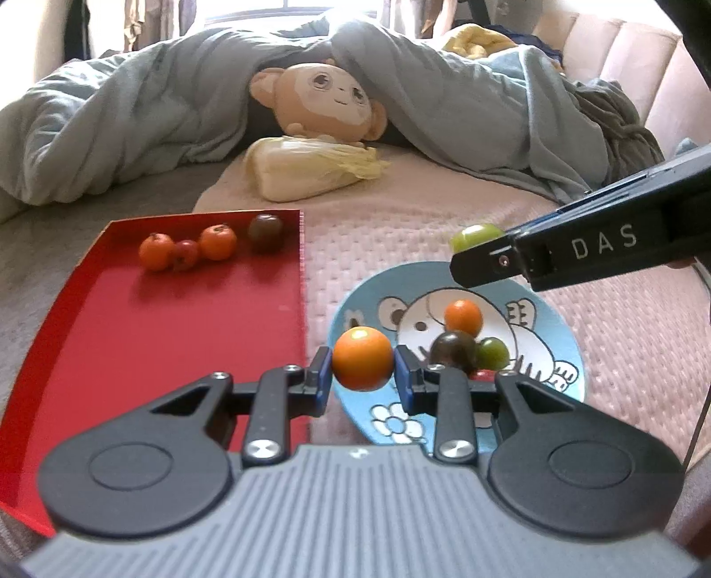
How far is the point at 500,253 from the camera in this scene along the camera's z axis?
128 mm

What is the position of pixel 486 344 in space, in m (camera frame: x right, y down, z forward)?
(0.095, 0.054, 0.234)

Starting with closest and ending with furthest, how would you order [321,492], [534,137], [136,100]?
[321,492] → [136,100] → [534,137]

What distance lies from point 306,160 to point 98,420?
0.360m

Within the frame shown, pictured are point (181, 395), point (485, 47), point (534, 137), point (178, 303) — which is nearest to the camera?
point (181, 395)

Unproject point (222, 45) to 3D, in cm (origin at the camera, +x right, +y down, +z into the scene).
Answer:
(-25.2, -41.5, 45.8)

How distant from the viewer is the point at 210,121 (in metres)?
0.488

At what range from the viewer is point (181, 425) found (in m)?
0.061

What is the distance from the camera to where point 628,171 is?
52.2 cm

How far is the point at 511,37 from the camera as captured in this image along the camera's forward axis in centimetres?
111.2

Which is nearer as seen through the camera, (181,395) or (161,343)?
(181,395)

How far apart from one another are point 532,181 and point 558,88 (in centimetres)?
21.8

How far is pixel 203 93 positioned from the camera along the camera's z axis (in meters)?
0.478

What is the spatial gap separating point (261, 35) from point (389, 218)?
451mm

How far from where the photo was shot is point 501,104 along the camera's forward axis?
520 millimetres

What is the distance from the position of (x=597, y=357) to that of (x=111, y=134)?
69.0cm

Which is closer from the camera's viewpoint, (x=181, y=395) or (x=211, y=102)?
(x=181, y=395)

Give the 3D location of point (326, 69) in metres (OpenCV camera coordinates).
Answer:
(-0.056, -0.332, 0.467)

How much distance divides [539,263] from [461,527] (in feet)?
0.252

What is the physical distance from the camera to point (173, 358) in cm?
22.3

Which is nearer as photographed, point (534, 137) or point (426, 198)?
point (426, 198)

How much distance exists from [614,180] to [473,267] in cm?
66.1

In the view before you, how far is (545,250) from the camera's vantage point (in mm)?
87
